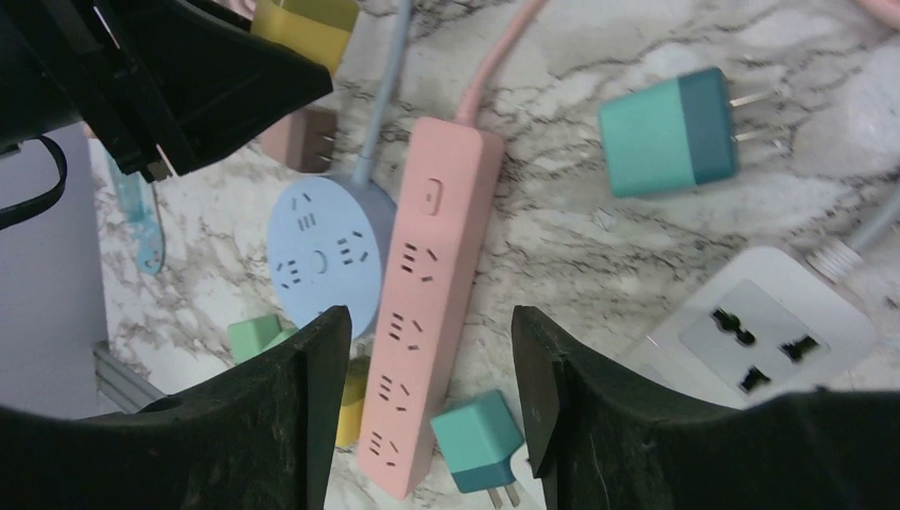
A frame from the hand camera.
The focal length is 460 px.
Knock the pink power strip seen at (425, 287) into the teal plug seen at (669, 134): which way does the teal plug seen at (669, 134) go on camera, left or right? right
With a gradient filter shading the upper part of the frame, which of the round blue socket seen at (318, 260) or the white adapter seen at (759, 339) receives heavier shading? the round blue socket
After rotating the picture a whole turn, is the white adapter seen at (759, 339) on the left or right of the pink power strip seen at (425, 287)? right
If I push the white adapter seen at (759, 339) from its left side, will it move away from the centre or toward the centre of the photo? away from the centre
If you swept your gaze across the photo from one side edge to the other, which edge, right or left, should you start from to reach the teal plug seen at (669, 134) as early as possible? right
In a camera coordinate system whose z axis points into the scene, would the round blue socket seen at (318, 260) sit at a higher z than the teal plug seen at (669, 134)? yes
